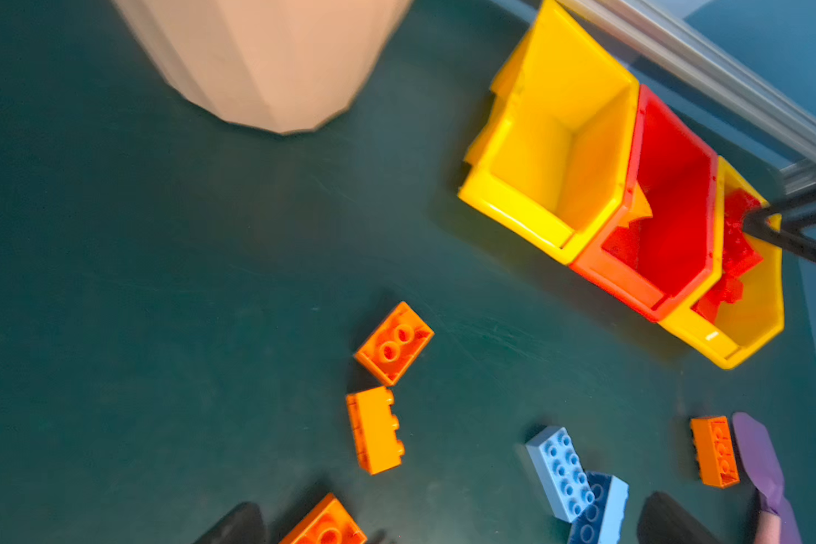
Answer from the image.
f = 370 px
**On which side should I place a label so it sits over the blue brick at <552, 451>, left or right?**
right

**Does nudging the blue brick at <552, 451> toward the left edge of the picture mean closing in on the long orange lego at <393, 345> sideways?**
yes

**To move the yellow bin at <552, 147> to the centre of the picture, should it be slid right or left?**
left

